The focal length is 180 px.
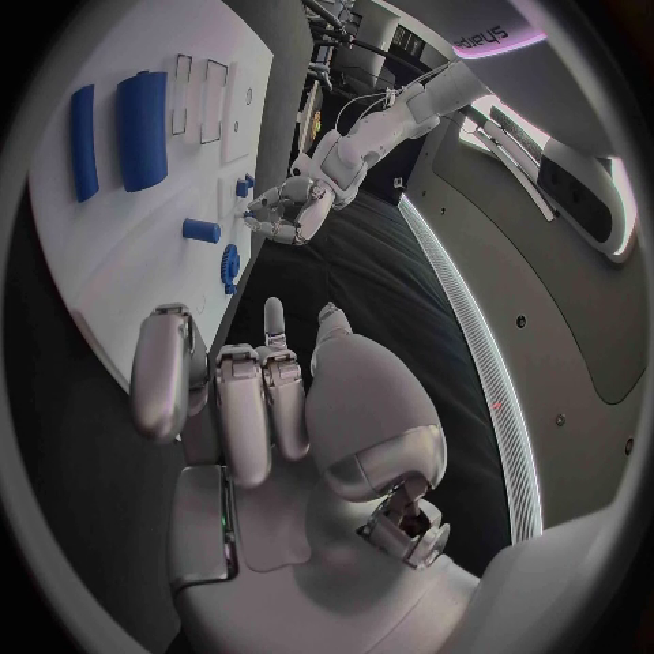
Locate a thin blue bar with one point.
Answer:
(86, 138)

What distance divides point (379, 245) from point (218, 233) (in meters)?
1.62

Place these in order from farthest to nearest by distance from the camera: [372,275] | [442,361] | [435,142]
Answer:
[435,142] → [372,275] → [442,361]

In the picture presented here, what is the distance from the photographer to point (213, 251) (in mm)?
241

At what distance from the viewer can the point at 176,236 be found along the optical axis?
0.14m

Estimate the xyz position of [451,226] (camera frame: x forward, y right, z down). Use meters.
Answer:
(1.663, 1.459, -0.909)

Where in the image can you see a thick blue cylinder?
(141, 130)

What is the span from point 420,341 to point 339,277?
0.58m

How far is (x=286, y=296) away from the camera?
2.687 ft

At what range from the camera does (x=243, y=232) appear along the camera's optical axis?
35.8 cm

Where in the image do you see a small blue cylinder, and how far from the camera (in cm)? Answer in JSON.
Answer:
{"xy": [199, 228], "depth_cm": 14.6}

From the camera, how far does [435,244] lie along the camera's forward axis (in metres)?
1.90

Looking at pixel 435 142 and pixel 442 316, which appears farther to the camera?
pixel 435 142

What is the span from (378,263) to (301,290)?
76.4cm

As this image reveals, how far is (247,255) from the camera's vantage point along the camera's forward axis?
0.43m

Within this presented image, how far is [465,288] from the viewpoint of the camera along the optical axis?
1420mm

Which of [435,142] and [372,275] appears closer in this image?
[372,275]

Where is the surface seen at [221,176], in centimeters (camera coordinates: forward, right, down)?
(20.0, -14.1, -16.8)

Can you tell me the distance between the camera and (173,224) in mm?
134

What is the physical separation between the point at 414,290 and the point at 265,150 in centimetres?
134.2
